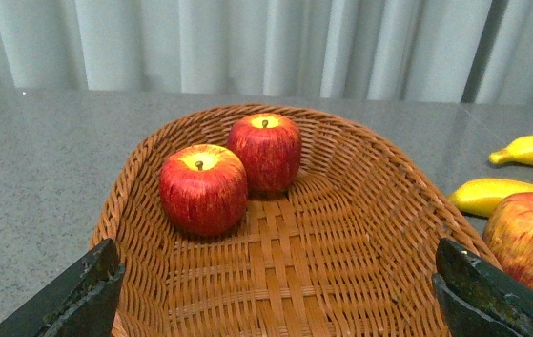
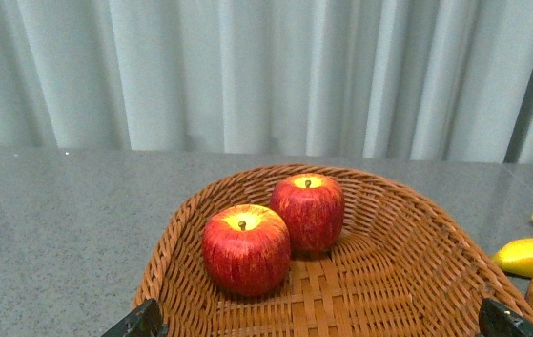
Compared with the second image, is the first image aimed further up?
no

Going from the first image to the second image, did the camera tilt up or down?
up

